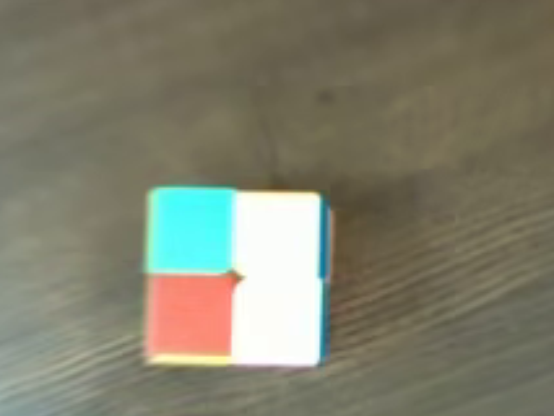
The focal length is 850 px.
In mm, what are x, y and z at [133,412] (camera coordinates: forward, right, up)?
(292, -48, -70)

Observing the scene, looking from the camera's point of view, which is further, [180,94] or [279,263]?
[180,94]

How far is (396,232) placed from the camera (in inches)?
11.46

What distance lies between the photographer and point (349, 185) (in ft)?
0.967

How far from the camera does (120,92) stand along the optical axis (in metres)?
0.307

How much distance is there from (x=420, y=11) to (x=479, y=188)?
67 millimetres

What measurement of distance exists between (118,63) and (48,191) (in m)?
0.051

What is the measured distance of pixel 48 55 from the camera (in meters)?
0.312

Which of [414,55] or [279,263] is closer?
[279,263]

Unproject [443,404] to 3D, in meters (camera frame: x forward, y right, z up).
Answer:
(0.282, 0.057, -0.067)

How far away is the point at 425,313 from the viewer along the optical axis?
0.287 meters

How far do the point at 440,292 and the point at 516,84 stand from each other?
79 mm

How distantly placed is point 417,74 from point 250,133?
0.063 metres

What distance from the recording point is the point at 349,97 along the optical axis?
299 mm

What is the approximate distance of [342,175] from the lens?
0.296 meters

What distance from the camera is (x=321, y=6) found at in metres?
0.304

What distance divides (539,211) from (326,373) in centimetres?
9.3

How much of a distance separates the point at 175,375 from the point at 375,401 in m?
0.069

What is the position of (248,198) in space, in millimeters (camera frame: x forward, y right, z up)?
(246, -7, 3)

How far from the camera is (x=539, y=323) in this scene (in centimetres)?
28.2
